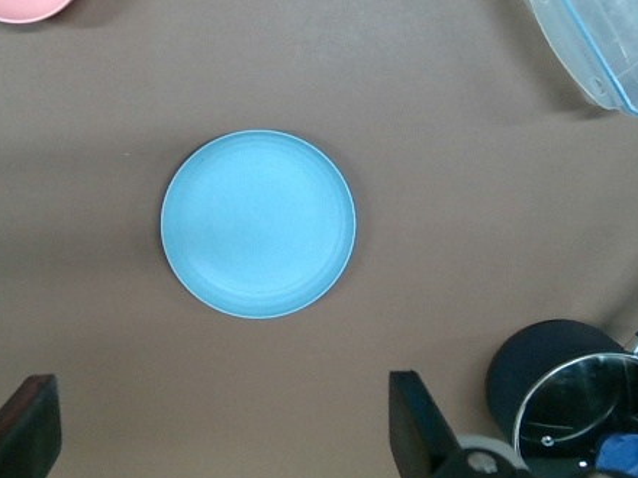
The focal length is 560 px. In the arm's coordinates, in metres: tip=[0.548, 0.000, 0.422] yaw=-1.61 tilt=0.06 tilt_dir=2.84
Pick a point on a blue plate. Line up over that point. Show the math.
Blue plate: pixel (257, 225)
Going straight down, the gripper lands at: (255, 161)
Gap right in the picture ≈ 0.002 m
Gap up in the picture ≈ -0.068 m
Picture right, in the arm's axes = (cos(yaw), sin(yaw)) = (cos(-1.61), sin(-1.61)) = (-0.039, -0.999)
Picture up, in the arm's axes = (-sin(yaw), cos(yaw)) = (0.999, -0.039)
Move = gap right × picture right + gap up × picture up = 0.002 × (-0.039, -0.999) + (-0.068) × (0.999, -0.039) = (-0.068, 0.001) m
New position = tip + move = (0.548, 0.000) + (-0.068, 0.001) = (0.480, 0.001) m
Distance to move = √((-0.068)² + 0.001²) = 0.068 m
Lined up to begin with (within 0.02 m)? 0.068 ≥ 0.02, so no
